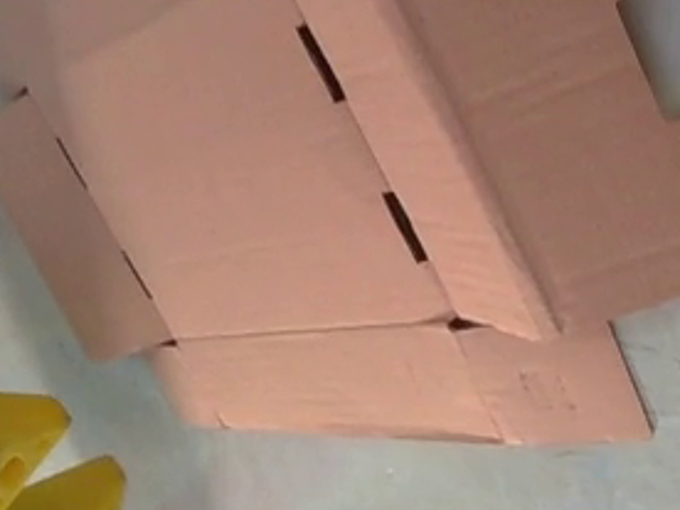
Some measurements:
Of the two, the point at column 134, row 99 and the point at column 429, row 156, the farther is the point at column 134, row 99.
As far as I can tell, the point at column 634, row 279 is 196 mm from the camera.
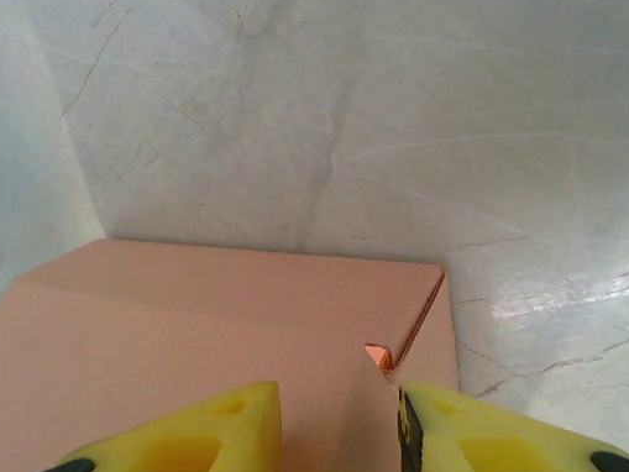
Of the two, the point at column 557, row 178 and the point at column 293, row 265, the farther is the point at column 293, row 265.
As far as I can tell, the point at column 56, row 335 is 151 mm from the camera.
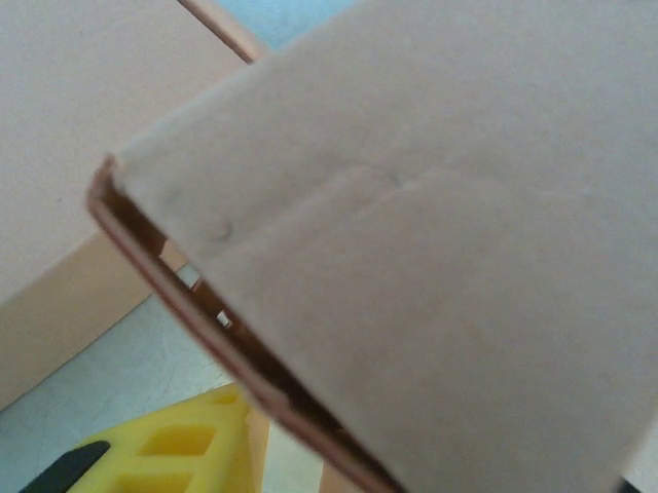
Of the two, the point at column 238, row 415 and the point at column 74, row 400, the farther is the point at column 74, row 400.
As far as I can tell, the point at column 147, row 459 is 59 mm from the camera.
